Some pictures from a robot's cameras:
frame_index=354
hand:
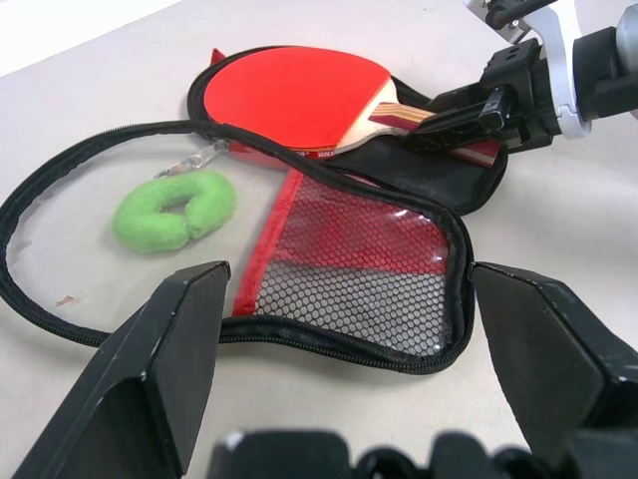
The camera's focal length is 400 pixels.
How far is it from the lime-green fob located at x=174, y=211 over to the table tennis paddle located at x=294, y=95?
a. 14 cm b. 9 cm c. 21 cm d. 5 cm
a. 14 cm

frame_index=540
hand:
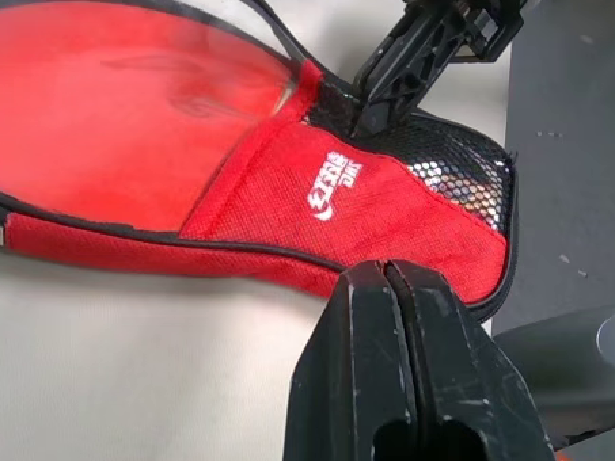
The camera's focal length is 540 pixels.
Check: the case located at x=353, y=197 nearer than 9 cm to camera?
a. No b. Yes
a. No

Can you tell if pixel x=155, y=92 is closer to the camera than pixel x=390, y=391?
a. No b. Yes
a. No

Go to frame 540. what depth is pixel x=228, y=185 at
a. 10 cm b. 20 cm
b. 20 cm

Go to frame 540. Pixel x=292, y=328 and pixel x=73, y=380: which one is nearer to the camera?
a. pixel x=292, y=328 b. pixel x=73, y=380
b. pixel x=73, y=380

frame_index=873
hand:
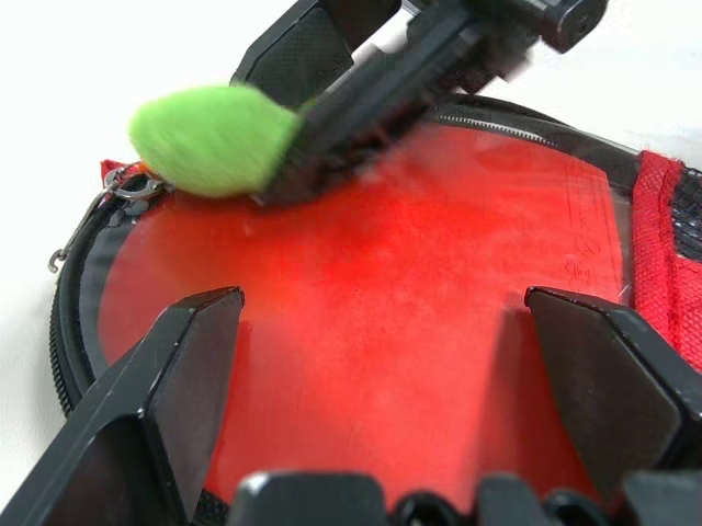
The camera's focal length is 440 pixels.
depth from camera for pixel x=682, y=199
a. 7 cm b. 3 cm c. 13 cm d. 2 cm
c. 13 cm

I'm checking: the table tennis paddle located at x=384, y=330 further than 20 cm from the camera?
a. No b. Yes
a. No

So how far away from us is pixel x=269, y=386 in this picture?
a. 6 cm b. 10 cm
b. 10 cm

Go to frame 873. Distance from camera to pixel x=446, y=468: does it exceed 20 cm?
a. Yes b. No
b. No

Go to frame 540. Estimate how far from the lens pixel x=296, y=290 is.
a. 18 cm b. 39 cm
a. 18 cm

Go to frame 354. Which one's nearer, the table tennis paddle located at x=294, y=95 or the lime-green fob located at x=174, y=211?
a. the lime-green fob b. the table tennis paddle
a. the lime-green fob

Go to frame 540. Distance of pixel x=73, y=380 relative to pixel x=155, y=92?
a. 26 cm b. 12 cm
b. 12 cm

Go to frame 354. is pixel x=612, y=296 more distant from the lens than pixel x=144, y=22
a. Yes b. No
b. No

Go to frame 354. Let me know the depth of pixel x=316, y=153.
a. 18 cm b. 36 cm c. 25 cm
c. 25 cm

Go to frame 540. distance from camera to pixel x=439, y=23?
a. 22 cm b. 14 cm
a. 22 cm

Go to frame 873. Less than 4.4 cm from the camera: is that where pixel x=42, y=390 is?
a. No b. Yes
a. No

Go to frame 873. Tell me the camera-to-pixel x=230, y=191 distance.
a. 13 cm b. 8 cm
a. 13 cm

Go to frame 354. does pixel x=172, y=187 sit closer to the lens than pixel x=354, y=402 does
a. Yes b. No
b. No

